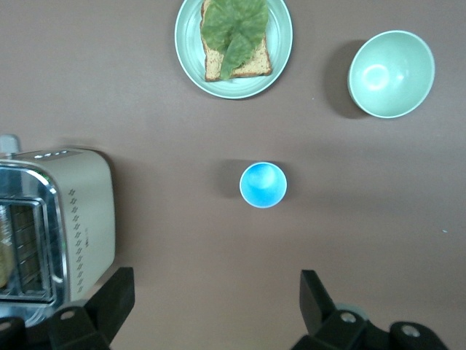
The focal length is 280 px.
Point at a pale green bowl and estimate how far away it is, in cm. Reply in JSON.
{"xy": [392, 69], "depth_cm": 49.3}
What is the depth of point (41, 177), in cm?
37.2
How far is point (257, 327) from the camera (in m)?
0.614
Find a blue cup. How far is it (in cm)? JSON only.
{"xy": [263, 182], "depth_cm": 54.1}
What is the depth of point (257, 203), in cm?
47.9
